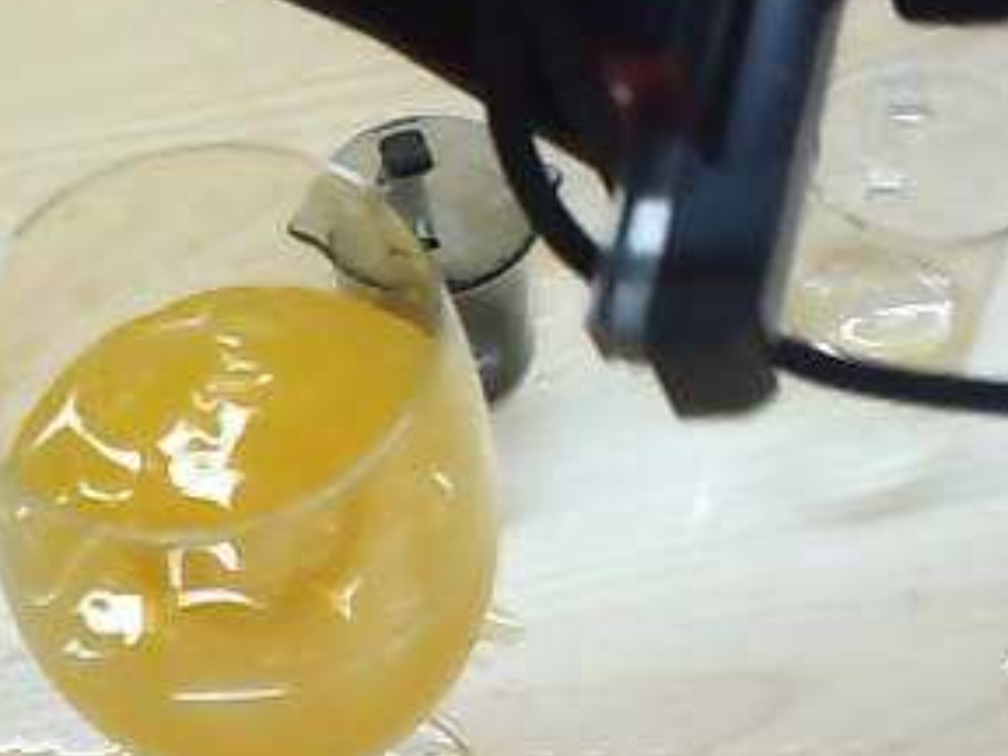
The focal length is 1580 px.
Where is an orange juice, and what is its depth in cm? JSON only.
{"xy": [239, 505], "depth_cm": 22.2}
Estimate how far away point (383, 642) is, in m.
0.218
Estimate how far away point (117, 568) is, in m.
0.207
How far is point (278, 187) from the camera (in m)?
0.233
